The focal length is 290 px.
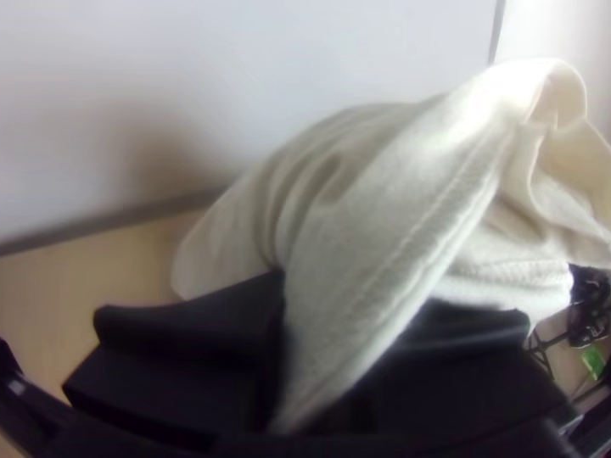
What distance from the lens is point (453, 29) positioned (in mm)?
357

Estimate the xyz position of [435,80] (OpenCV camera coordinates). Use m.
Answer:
(0.239, -0.267, 0.443)

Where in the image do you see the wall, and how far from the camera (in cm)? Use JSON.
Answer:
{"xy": [204, 75], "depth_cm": 37.0}

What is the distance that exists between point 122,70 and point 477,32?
0.596 m

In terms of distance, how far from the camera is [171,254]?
15.28 inches

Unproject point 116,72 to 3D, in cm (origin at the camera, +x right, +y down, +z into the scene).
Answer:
(-28.8, -22.3, 32.1)

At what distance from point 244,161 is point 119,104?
254 millimetres

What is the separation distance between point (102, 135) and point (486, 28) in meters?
0.715

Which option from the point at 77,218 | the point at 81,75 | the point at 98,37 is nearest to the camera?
the point at 98,37

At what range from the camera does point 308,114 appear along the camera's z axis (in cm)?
46.6

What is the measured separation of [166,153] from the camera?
0.465 m

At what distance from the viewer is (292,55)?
0.373 meters

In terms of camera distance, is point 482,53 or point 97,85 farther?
point 482,53

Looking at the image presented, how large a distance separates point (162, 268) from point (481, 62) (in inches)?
25.81

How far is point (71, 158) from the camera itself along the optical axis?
0.410 m

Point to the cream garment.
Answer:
(389, 220)

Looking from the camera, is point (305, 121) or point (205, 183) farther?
point (205, 183)

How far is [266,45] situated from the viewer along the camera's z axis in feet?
1.153

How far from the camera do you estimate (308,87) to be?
1.390 feet
